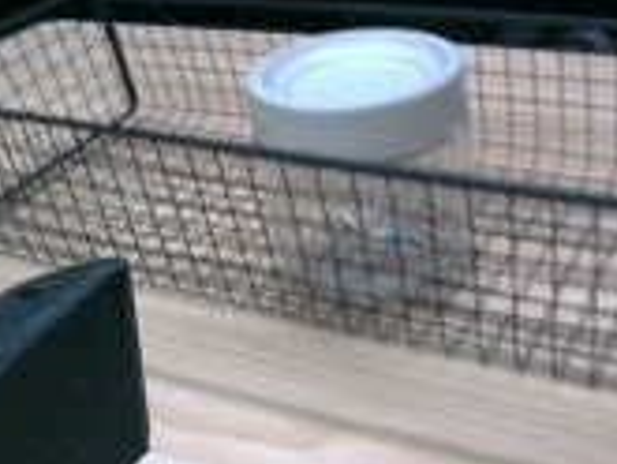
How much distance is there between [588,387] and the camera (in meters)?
0.259

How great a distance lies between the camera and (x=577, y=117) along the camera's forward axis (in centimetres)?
42.6

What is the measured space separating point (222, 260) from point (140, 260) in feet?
0.127

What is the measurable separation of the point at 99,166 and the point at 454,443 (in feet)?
0.946

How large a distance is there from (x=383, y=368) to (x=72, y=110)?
1.110 ft

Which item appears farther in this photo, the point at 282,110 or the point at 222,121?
the point at 222,121

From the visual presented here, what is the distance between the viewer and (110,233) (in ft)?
1.319

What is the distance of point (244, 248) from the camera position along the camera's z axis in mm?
374

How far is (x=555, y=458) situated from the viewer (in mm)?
238

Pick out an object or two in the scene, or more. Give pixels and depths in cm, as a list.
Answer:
- wide lid (357, 91): 28.9 cm

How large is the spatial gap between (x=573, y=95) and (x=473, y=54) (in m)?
0.097

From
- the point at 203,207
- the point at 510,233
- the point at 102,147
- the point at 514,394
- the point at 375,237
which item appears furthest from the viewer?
the point at 102,147

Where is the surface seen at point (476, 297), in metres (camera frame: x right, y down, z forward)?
(0.066, 0.025, 0.309)

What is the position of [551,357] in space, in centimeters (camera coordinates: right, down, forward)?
(8.5, 4.4, 27.4)

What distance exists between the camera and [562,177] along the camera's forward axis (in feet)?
1.227

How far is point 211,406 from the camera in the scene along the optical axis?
0.291 meters

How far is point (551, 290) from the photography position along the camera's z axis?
30.5cm

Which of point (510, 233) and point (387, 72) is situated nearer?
point (387, 72)
